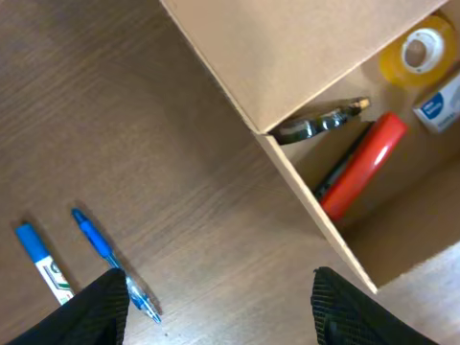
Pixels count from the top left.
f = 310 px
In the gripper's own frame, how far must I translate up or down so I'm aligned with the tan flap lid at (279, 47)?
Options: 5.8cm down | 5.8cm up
5.8cm up
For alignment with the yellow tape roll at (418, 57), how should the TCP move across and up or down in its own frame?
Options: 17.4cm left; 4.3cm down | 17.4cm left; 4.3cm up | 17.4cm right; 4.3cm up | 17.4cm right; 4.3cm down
17.4cm right; 4.3cm up
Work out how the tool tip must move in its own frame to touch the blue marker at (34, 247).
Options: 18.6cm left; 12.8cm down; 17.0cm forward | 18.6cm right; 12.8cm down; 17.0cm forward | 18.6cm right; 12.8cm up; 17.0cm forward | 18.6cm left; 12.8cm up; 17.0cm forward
18.6cm left; 12.8cm down; 17.0cm forward
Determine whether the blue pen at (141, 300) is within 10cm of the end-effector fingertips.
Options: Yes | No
No
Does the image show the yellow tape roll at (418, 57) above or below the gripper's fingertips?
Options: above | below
above
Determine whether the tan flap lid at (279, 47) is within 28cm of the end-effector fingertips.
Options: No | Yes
Yes
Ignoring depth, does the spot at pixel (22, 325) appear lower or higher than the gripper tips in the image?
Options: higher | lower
lower
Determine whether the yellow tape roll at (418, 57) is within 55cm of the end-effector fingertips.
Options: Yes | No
Yes
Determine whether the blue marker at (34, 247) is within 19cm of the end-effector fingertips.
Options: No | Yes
No
